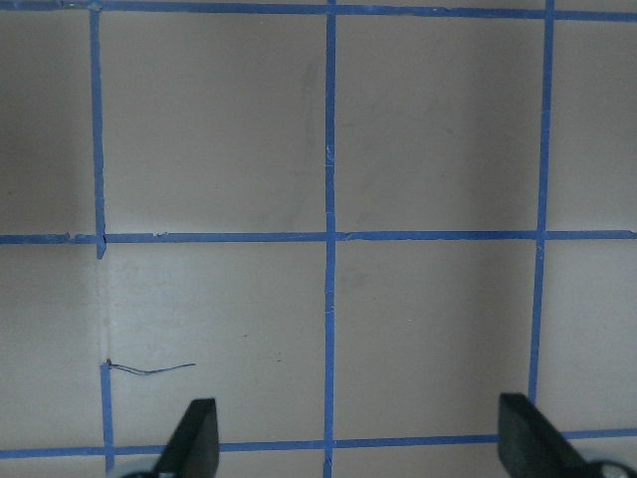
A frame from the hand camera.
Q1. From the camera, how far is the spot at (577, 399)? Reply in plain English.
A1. Roughly 545mm from the viewpoint.

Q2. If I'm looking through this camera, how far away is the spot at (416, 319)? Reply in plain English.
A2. It's 523mm away.

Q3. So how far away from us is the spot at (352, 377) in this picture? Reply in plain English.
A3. Close to 525mm.

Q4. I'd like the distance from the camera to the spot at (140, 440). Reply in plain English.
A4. Somewhere near 518mm.

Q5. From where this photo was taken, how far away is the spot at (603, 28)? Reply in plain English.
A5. That's 503mm.

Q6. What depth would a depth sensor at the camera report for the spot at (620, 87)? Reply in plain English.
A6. 511mm.

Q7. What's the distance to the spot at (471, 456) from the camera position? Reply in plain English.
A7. It's 544mm away.

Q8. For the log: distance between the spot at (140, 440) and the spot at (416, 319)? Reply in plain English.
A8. Best guess: 338mm.

